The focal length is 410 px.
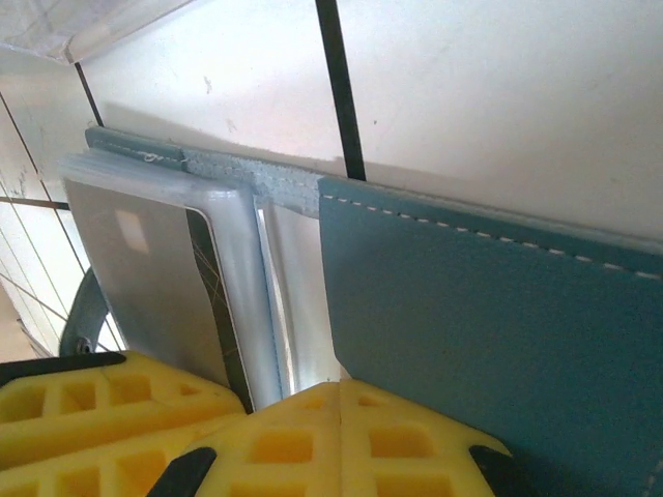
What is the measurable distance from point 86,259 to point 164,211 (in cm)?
14.7

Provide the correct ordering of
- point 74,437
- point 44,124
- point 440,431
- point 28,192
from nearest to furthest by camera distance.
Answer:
point 440,431 → point 74,437 → point 44,124 → point 28,192

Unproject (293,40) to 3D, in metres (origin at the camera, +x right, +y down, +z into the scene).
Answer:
(-0.006, -0.034, 0.066)

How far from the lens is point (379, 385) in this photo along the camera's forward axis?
8.2cm

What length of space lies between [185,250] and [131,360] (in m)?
0.049

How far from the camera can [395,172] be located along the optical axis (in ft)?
0.208

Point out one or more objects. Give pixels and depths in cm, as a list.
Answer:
- credit cards (130, 265): 11.0 cm

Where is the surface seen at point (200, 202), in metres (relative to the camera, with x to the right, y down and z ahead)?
(-0.026, -0.010, 0.081)

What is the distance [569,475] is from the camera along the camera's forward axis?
0.200 feet

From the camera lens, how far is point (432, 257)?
0.061 metres

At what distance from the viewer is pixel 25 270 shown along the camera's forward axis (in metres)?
0.355

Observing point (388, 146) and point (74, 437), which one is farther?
point (74, 437)

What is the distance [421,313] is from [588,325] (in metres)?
0.024

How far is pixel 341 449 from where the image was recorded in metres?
0.062

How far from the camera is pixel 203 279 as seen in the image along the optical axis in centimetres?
9.2

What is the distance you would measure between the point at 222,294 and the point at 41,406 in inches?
2.31

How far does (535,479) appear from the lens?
0.216 ft
